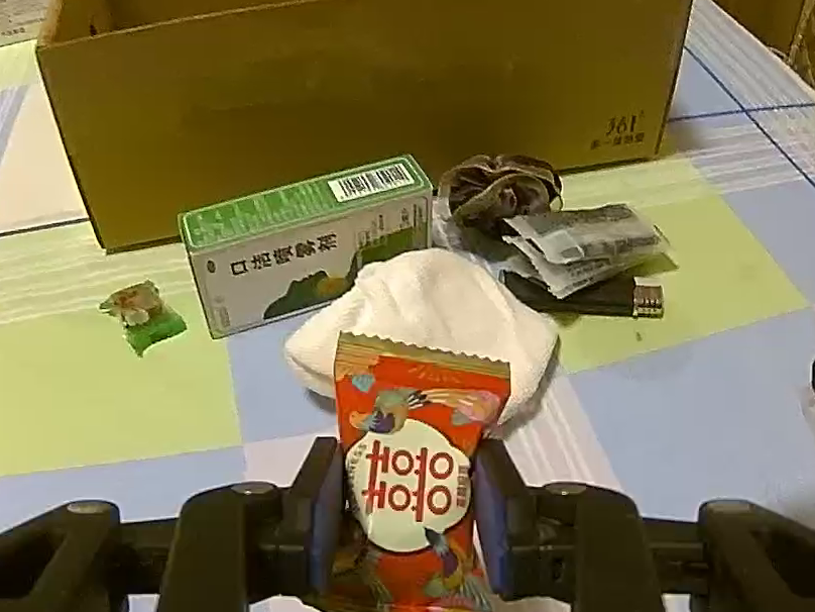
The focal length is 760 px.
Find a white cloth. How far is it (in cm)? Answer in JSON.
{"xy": [424, 299], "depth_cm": 30.7}
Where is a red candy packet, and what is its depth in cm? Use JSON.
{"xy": [413, 408], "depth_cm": 15.5}
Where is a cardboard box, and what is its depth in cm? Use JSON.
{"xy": [233, 38], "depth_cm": 32.3}
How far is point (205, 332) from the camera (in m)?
0.35
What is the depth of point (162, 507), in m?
0.29
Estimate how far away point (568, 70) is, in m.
0.39
